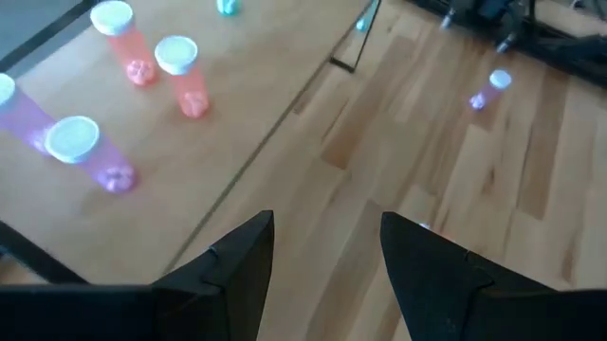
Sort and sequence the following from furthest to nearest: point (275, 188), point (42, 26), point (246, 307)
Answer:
point (42, 26), point (275, 188), point (246, 307)

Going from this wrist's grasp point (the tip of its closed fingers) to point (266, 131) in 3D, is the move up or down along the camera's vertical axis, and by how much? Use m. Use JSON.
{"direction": "up", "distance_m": 0.053}

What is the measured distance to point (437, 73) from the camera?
0.496m

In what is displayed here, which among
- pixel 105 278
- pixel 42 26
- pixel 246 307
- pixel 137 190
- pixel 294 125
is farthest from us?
pixel 42 26

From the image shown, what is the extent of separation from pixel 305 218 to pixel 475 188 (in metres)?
0.237

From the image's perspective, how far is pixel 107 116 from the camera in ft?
0.789

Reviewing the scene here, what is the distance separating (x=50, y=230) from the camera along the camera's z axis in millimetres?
201

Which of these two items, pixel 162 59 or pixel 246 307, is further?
pixel 162 59

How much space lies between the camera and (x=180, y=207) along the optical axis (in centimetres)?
21.6

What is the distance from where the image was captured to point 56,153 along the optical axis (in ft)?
0.527

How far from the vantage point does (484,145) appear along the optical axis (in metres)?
0.446

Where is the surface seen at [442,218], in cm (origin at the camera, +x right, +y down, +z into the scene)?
(17.5, 5.8, 39.2)

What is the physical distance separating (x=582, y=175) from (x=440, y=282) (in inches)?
20.69

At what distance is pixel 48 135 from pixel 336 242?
0.286 m

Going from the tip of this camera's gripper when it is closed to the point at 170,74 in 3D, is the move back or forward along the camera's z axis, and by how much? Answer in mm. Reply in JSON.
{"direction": "forward", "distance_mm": 93}

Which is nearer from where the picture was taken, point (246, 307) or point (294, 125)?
point (246, 307)

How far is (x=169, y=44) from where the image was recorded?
0.198 metres

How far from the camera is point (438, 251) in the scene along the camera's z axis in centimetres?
7.5

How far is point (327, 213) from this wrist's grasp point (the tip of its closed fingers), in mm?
272

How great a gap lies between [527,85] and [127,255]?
60.8 cm

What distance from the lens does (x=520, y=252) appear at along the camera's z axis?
38.3cm

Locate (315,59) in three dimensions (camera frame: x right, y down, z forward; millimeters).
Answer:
(9, -106, 285)

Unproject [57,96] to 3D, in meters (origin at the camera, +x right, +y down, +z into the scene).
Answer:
(-0.199, -0.062, 0.243)

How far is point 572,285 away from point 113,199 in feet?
1.649

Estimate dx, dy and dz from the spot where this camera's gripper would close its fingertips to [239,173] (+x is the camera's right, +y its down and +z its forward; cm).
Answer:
(-6.0, -1.8, 12.5)

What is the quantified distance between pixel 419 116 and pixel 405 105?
2.7 centimetres

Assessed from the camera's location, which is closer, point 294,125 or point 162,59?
point 162,59
